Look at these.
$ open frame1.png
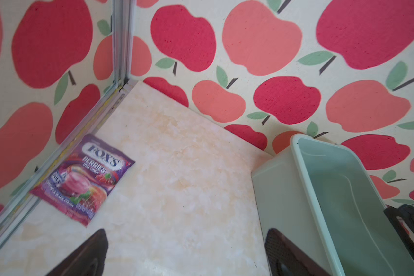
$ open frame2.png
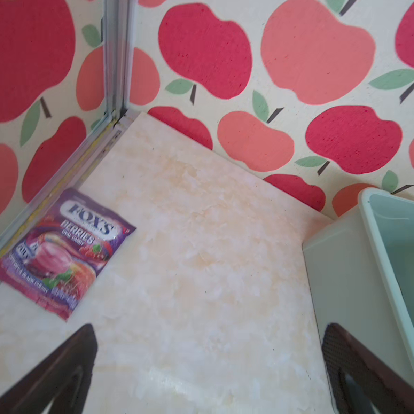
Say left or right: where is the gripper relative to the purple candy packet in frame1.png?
Right.
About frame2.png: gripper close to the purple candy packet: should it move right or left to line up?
Left.
